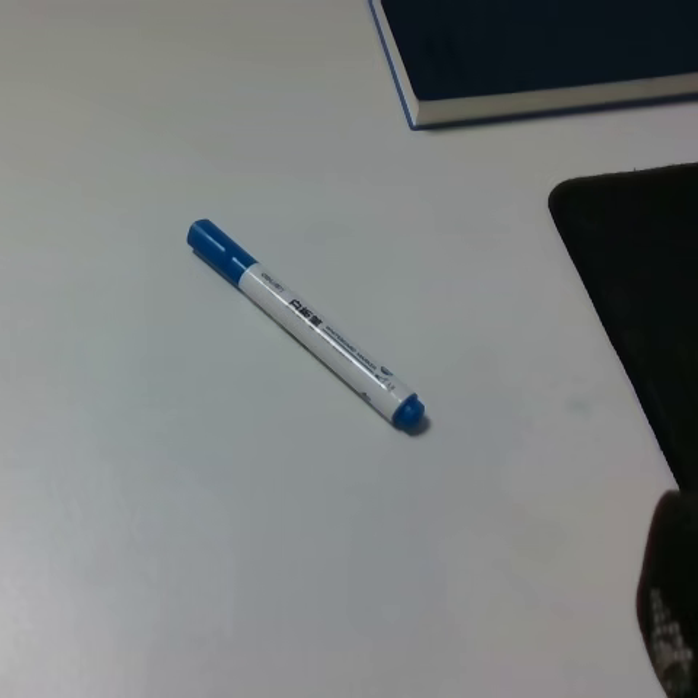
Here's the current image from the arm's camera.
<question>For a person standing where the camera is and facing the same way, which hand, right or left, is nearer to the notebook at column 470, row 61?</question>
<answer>right</answer>
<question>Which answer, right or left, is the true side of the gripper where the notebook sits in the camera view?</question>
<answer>right</answer>
